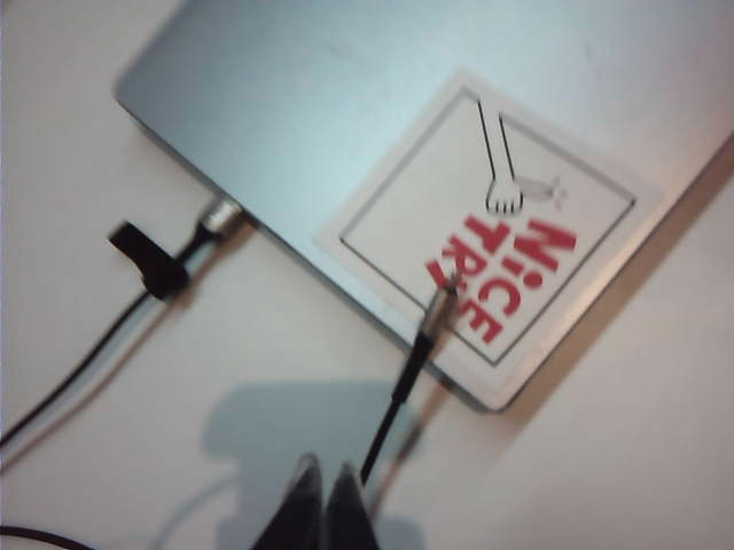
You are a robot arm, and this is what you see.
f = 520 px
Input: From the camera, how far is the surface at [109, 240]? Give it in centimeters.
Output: around 24.4 cm
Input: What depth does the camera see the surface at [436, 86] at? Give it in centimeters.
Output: around 20.7 cm
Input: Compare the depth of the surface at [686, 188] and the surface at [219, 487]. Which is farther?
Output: the surface at [219, 487]
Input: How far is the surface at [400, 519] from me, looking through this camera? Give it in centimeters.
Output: around 19.6 cm
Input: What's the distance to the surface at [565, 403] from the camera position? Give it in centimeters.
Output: around 19.0 cm
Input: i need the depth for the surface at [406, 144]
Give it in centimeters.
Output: around 20.4 cm
